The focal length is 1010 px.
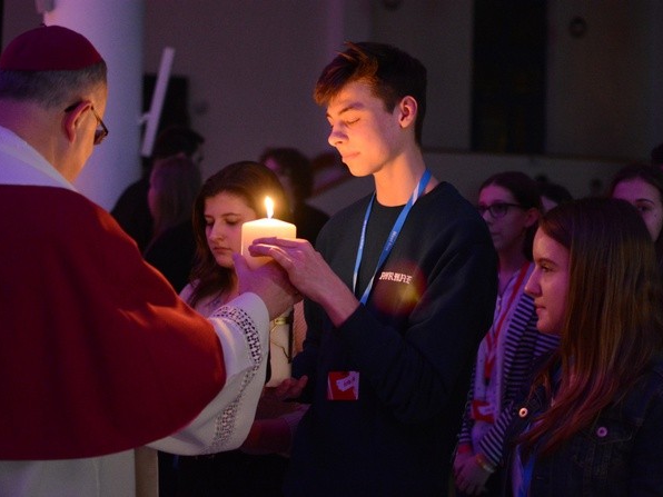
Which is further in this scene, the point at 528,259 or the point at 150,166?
the point at 150,166

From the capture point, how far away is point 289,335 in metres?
2.51

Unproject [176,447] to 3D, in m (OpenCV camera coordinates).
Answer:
(-0.34, 0.43, 2.18)

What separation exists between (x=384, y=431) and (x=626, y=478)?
1.82ft

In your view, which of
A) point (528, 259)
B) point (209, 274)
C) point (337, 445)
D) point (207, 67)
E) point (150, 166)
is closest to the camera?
point (337, 445)

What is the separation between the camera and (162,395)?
2004 mm

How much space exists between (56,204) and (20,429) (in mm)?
451

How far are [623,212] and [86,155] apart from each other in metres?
1.26

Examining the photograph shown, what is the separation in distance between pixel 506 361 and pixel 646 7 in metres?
8.94

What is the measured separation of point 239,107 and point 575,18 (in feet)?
14.8

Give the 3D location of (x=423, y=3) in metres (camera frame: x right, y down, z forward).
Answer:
(0.93, -2.49, 10.23)

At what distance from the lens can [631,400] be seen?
7.26ft

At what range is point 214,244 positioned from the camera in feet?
10.8

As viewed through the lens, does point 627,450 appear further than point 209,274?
No

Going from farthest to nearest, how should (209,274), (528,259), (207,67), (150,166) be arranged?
(207,67) > (150,166) > (528,259) > (209,274)

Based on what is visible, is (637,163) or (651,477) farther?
(637,163)

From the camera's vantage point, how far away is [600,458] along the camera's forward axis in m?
2.22

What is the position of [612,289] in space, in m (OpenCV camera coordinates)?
(0.65, 0.09, 2.32)

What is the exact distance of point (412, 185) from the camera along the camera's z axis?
8.46 ft

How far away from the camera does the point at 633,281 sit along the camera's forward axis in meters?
2.34

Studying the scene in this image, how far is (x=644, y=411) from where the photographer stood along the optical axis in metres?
2.19

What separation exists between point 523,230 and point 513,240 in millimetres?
61

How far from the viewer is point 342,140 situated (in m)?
2.54
